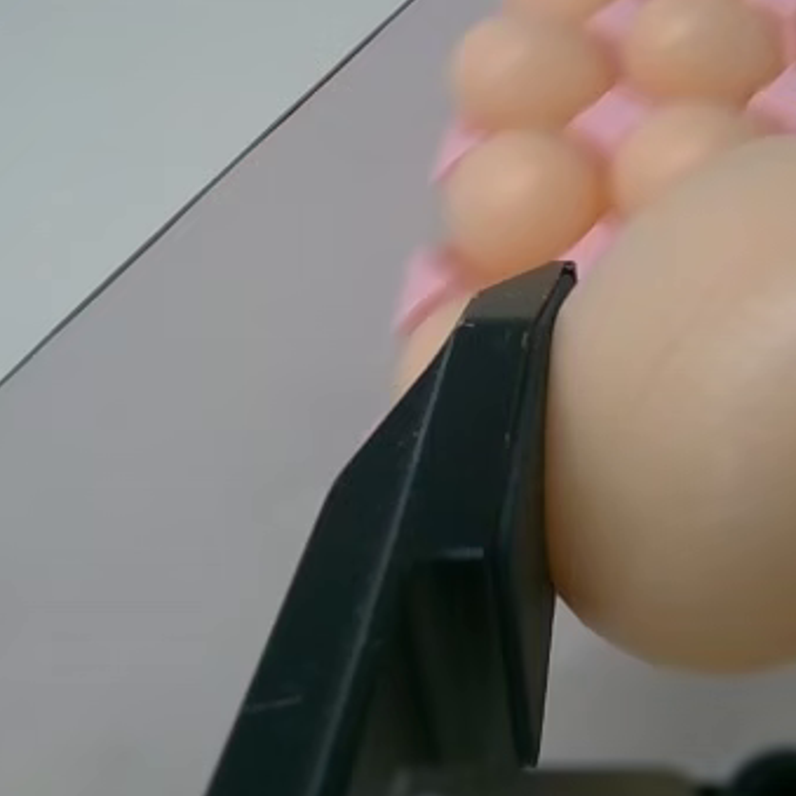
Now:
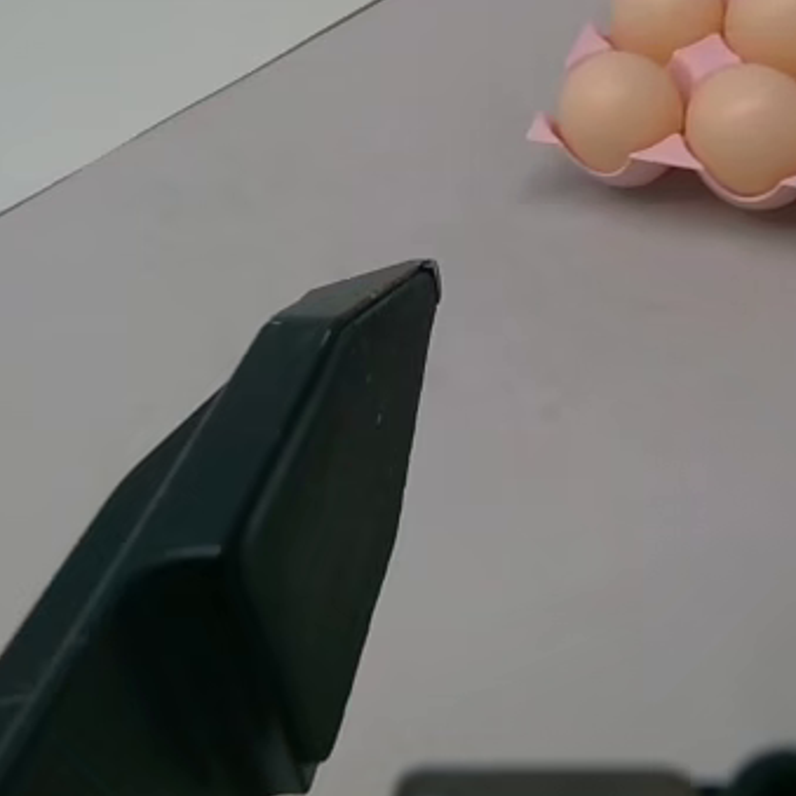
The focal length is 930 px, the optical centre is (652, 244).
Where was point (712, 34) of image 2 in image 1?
[596, 222]
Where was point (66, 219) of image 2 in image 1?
out of view
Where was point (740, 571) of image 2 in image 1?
out of view
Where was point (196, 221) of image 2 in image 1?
out of view
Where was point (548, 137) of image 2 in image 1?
hidden
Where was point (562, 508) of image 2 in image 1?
out of view
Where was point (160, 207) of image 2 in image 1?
out of view
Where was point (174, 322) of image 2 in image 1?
out of view
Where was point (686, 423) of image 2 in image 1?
out of view
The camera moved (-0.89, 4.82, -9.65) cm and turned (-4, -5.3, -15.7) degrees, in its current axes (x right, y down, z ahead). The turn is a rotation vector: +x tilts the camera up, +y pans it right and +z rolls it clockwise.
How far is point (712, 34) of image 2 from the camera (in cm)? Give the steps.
In image 1: (596, 222)
Lens distortion: small
Corrected for the turn = (596, 222) rotated by (4, 5.3, 15.7) degrees = (698, 155)
Parallax in y = 155 - 34 = 121 px
Pixels from centre = 155 - 244 = -89 px
Depth = (focal length * move down - pixels from centre * move ahead) / parallax = (930 * 4.82 - (-89) * (-9.65)) / 121 = (4482.6 - 858.85) / 121 = 3623.75 / 121 = 29.9 cm
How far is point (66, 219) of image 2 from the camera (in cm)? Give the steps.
In image 1: out of view, so can't triangulate
Estimated depth ~ 30.5 cm
